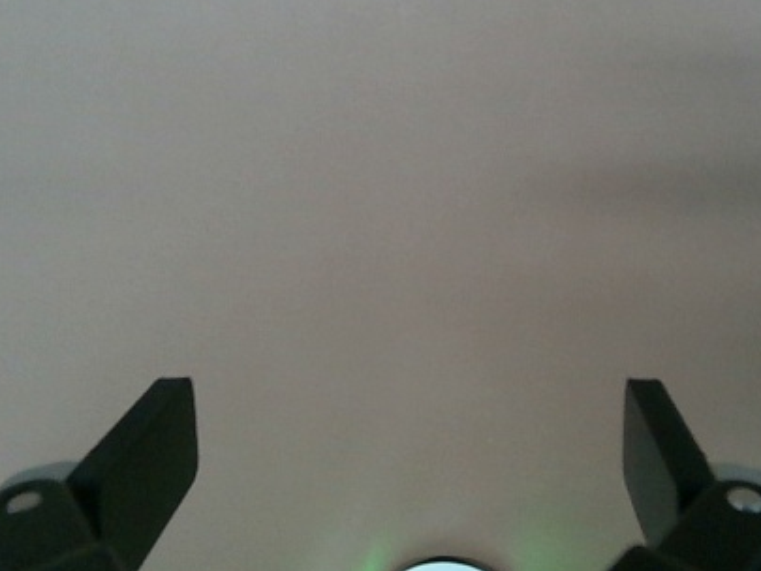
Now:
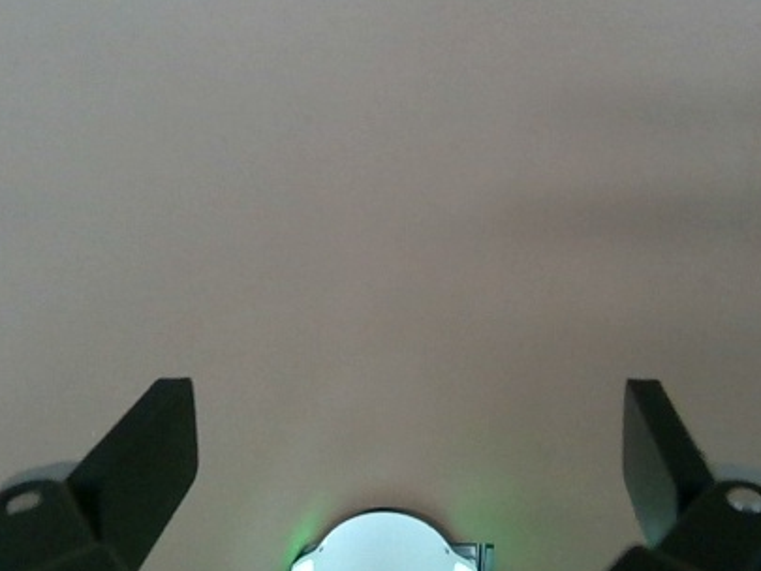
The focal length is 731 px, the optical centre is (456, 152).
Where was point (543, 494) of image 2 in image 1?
[611, 548]
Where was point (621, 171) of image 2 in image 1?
[693, 217]
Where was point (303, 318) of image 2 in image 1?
[361, 365]
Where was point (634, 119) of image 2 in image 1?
[708, 162]
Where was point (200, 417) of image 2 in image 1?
[259, 461]
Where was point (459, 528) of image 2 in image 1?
out of view
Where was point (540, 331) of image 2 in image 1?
[607, 382]
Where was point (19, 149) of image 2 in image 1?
[77, 196]
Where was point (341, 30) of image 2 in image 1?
[395, 74]
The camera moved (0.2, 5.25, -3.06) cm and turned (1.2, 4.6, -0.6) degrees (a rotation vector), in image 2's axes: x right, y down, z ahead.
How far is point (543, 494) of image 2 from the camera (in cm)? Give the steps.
Match in image 1: (611, 548)
Lens distortion: small
With the camera's turn undone = (611, 548) rotated by (-1.2, -4.6, 0.6) degrees = (548, 564)
Disparity in y = 564 - 494 = 70 px
Pixels from centre = 564 - 152 = 412 px
Depth = (focal length * move down - pixels from centre * move ahead) / disparity = (731 * 5.25 - 412 * (-3.06)) / 70 = (3837.75 - (-1260.72)) / 70 = 5098.47 / 70 = 72.8 cm
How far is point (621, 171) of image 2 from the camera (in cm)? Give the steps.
Match in image 1: (693, 217)
Lens distortion: small
With the camera's turn undone = (693, 217) rotated by (-1.2, -4.6, 0.6) degrees = (629, 233)
Disparity in y = 233 - 171 = 62 px
Pixels from centre = 233 - 152 = 81 px
Depth = (focal length * move down - pixels from centre * move ahead) / disparity = (731 * 5.25 - 81 * (-3.06)) / 62 = (3837.75 - (-247.86)) / 62 = 4085.61 / 62 = 65.9 cm
